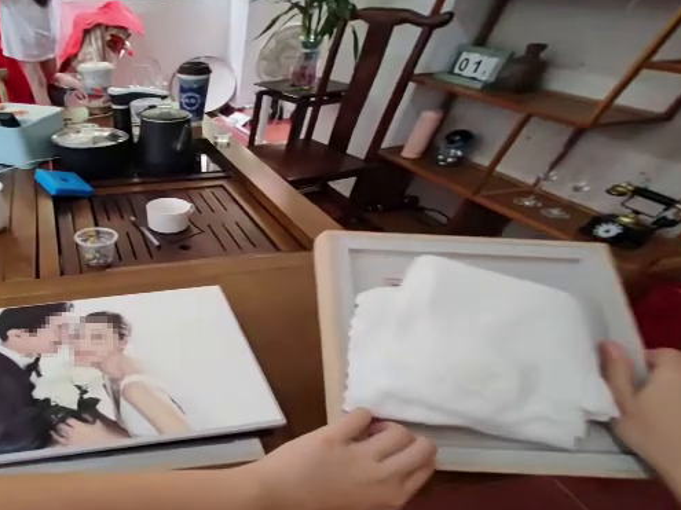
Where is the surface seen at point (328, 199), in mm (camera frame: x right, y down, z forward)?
(-69, -360, 2368)

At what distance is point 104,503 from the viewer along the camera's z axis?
0.672 ft

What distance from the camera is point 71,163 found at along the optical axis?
35.77 inches

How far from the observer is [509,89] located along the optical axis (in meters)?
1.748

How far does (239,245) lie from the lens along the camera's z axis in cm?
77.1

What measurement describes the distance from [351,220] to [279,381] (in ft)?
6.001

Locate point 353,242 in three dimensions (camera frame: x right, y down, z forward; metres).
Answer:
(0.009, -0.015, 0.446)

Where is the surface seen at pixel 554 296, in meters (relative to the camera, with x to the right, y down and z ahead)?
(0.156, 0.047, 0.452)

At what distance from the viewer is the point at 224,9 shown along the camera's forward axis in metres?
3.181

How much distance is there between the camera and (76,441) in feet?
0.905

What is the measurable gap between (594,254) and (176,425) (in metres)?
0.446

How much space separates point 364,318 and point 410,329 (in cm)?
3.4

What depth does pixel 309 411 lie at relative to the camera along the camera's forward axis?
42.3 centimetres

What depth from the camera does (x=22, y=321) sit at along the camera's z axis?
0.357 metres

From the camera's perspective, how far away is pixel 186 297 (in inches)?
17.62

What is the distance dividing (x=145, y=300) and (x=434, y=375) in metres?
0.267
